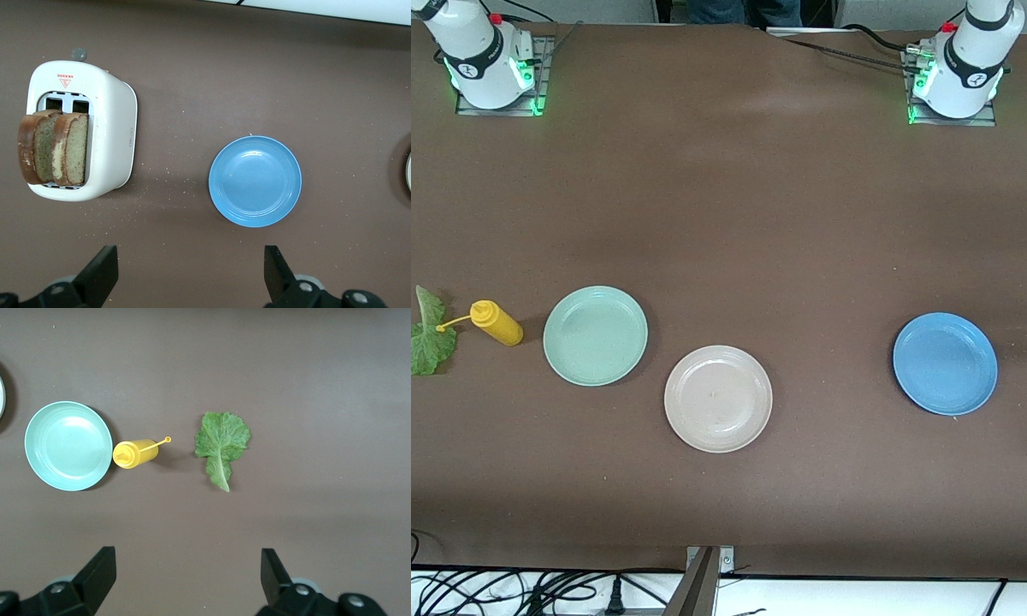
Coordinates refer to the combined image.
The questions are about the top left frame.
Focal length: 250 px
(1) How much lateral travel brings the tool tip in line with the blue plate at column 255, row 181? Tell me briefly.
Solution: My estimate is 0.114 m right.
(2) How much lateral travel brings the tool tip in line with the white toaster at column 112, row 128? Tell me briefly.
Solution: My estimate is 0.144 m left.
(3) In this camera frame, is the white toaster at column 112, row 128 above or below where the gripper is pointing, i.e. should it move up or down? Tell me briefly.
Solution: Move up in the image.
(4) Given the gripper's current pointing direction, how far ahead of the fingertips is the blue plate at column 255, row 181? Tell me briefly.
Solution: Close to 0.383 m.
